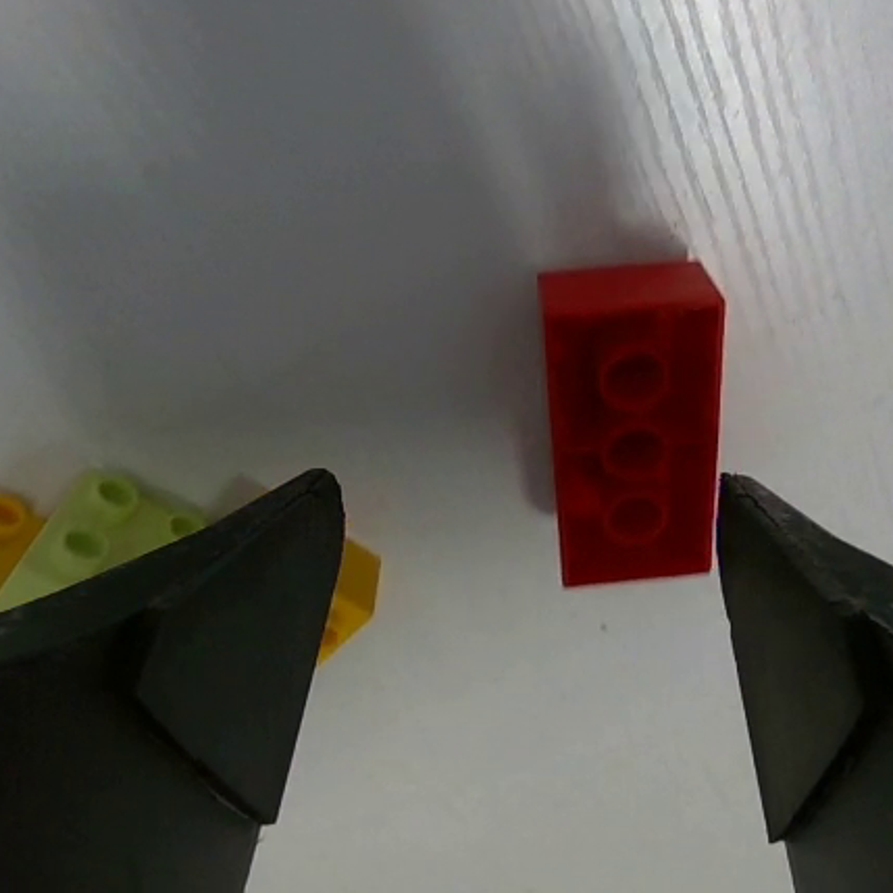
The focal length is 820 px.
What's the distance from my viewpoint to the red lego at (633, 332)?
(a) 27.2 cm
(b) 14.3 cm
b
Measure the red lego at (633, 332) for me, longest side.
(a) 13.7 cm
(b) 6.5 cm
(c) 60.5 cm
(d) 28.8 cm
b
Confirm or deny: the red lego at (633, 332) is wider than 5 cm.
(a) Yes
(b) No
b
